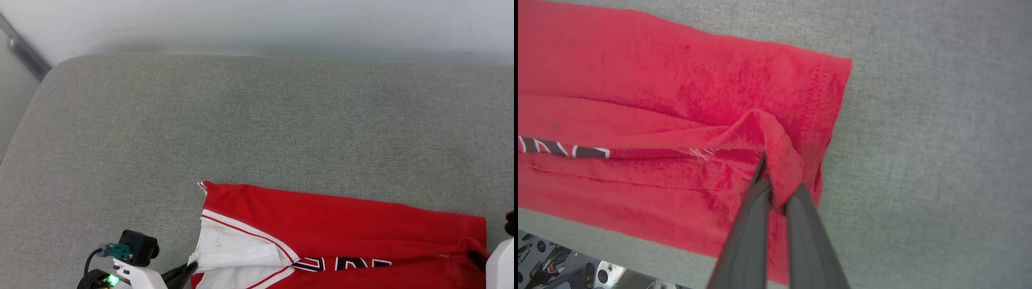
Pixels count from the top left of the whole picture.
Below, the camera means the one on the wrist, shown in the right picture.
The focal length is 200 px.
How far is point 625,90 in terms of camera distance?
4.80 inches

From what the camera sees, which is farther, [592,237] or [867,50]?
[592,237]

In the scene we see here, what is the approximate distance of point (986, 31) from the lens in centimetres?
10.9

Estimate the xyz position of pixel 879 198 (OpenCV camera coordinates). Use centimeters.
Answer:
(6.5, 3.4, 11.9)

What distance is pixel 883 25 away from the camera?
0.113m

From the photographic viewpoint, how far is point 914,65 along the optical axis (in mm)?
113

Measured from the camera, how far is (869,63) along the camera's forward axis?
11.4cm

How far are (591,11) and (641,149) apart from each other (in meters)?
0.096

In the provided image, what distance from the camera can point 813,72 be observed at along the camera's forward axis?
0.105 metres

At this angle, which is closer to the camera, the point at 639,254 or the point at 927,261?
the point at 927,261

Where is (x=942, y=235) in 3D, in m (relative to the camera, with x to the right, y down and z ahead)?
(0.105, 0.058, 0.118)

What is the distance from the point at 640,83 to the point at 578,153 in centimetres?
6.8

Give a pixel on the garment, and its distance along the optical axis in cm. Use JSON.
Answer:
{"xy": [638, 80], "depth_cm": 12.0}

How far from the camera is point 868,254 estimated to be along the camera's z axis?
123 millimetres

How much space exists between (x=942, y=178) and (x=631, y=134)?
191 millimetres

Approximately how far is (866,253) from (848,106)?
94mm

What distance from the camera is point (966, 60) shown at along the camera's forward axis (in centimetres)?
11.0
